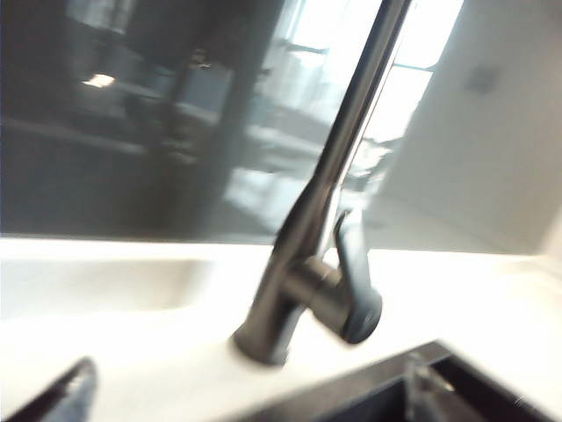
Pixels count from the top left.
I'd like the distance from the camera to the point at (230, 164). Round it. Say it as you would aloud. Thirty-five centimetres.
How far into the scene is the point at (72, 352), counting from the camera? Round it. Say it as you would aloud. Twenty-six centimetres.
Order the point at (315, 38) and the point at (424, 378) by distance to the camera: which is closest? The point at (424, 378).
Of the point at (369, 84) and the point at (56, 396), which one is farther from the camera? The point at (369, 84).
How much distance lies between the point at (315, 38) and the point at (181, 59), point to point? Round it. Say it as you would aloud. Thirteen centimetres.
